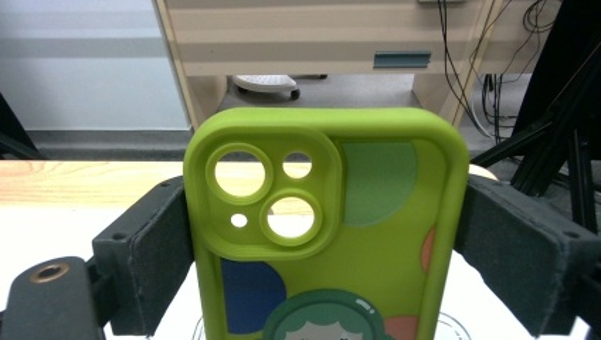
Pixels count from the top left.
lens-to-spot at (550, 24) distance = 1.10 meters
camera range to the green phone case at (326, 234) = 0.08 meters
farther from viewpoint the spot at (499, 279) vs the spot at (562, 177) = The spot at (562, 177)
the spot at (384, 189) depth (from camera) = 0.08 meters
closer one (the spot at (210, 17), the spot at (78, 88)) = The spot at (210, 17)
